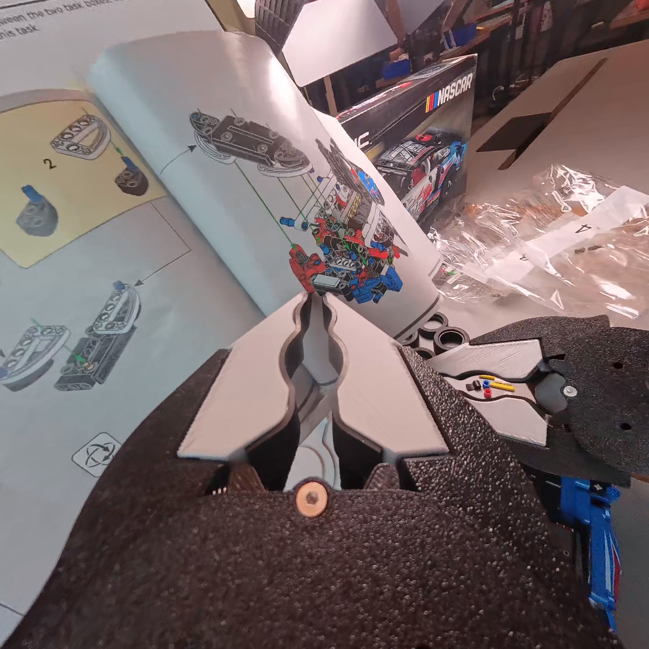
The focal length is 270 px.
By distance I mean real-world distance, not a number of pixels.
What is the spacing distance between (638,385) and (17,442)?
11.23 inches

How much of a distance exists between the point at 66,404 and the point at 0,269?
0.197 ft

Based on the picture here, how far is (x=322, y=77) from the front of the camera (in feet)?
1.032

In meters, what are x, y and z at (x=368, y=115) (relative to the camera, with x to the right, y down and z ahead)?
(0.054, -0.257, 0.335)

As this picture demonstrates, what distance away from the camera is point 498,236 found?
1.378 ft

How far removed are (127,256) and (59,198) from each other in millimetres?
32

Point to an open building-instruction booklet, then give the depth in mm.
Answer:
[116,267], 124 mm

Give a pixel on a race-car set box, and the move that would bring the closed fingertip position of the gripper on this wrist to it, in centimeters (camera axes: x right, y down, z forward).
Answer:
(414, 147), offset (13.0, -24.0, 24.0)

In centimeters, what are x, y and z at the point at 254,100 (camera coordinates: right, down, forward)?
(-3.9, -12.4, 15.1)

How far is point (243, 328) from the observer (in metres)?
0.153

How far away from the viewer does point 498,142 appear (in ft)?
2.348

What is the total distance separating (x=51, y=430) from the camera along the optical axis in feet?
0.385

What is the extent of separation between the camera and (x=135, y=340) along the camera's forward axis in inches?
5.09

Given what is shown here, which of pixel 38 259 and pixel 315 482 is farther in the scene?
pixel 38 259

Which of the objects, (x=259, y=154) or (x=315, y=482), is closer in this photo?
(x=315, y=482)

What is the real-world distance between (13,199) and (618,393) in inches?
11.36

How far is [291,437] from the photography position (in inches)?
2.80

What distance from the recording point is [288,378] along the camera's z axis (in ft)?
0.276

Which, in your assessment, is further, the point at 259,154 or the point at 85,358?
the point at 259,154
